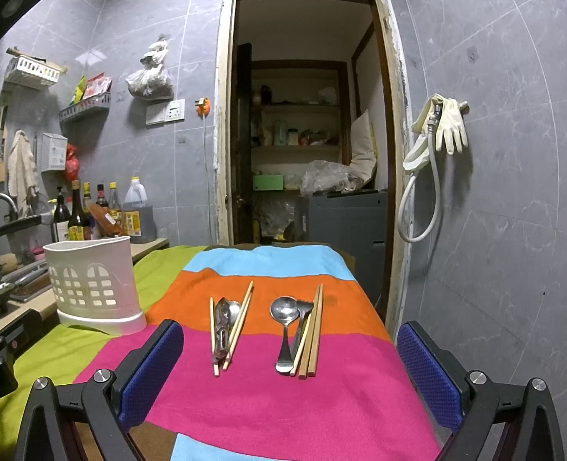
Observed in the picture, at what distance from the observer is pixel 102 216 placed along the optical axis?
0.756 meters

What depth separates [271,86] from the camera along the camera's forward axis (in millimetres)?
2070

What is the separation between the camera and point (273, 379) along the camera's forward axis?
22.0 centimetres

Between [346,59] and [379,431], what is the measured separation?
8.158 feet

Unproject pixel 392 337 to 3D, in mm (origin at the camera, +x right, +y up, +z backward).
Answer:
(510, -496, -1046)

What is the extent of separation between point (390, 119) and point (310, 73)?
1458 mm

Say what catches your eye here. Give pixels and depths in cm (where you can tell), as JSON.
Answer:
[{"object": "doorway", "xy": [307, 136], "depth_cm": 215.2}, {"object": "white slotted utensil holder", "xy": [93, 284], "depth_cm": 27.0}, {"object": "tiled wall", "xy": [520, 219]}, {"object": "large spoon", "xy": [283, 311], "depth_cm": 35.1}, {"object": "striped cloth", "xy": [274, 402], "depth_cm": 18.6}]

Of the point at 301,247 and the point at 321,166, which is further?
the point at 321,166

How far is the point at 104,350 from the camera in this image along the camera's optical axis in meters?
0.237

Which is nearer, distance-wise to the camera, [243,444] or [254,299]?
[243,444]

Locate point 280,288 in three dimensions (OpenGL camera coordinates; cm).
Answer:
(-0.5, -10.3, -45.1)

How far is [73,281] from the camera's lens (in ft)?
0.869

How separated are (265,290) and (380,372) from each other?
0.262 metres

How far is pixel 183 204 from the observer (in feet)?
3.064

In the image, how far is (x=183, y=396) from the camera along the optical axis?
0.188 m

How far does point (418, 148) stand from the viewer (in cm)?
78.5

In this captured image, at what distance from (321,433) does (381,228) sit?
1319 millimetres

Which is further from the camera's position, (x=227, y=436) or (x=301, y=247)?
(x=301, y=247)
